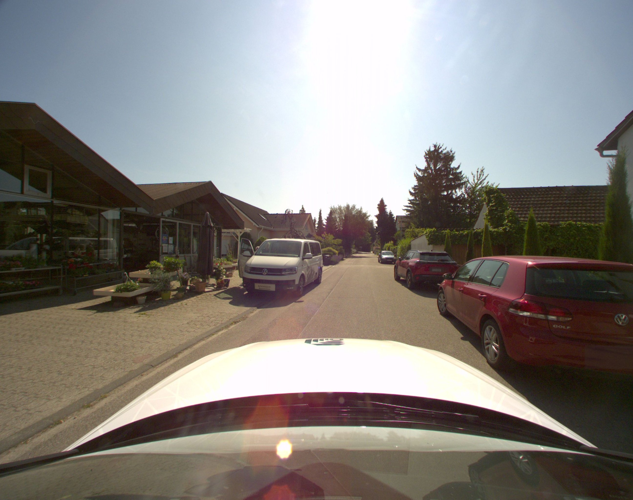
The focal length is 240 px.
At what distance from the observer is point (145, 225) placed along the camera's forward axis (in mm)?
16231

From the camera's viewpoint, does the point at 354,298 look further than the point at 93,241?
No

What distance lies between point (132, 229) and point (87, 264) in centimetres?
565

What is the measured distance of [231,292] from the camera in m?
7.62

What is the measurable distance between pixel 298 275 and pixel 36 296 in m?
7.07

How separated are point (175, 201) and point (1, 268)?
4.90 m

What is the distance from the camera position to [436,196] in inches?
1495

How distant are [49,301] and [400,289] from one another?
1010 centimetres

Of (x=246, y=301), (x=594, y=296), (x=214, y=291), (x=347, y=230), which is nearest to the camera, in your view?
(x=594, y=296)

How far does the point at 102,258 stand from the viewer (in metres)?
9.03

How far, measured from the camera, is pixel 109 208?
28.4 ft

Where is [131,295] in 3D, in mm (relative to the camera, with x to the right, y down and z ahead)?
(-5029, 1219, 6302)

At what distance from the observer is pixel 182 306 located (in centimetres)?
591

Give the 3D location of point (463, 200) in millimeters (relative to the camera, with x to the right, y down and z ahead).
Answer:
(21531, -7138, 35714)

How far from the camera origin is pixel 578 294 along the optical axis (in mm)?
2501

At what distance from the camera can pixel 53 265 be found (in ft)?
22.0

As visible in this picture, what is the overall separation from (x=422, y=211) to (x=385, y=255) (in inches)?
608

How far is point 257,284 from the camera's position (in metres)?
7.28

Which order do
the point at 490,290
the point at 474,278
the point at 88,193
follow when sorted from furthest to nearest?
the point at 88,193 → the point at 474,278 → the point at 490,290

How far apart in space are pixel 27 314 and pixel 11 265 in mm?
2192

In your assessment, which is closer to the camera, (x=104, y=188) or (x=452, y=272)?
(x=452, y=272)

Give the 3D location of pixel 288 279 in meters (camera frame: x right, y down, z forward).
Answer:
(-0.99, 0.92, 7.17)

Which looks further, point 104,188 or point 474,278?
point 104,188
